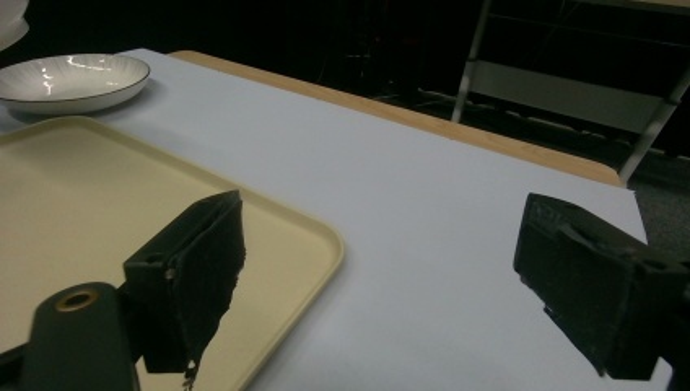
Which is farther away in this picture, the surface at (625, 39) or the surface at (646, 357)? Answer in a sentence.
Answer: Of the surface at (625, 39) and the surface at (646, 357), the more remote from the camera is the surface at (625, 39).
Say the depth of the surface at (386, 106). A rough figure will do. Answer in a sentence.
Answer: The surface at (386, 106) is at a depth of 56 cm.
how far is it the surface at (375, 85) to the surface at (301, 235)
A rough figure will do. Answer in a sentence.
Answer: distance from the surface at (375, 85) to the surface at (301, 235) is roughly 164 cm
How much more distant than the surface at (301, 235) is the surface at (324, 121)? A rough figure will do. Answer in a sentence.
Answer: From the camera, the surface at (324, 121) is more distant than the surface at (301, 235) by 18 cm.
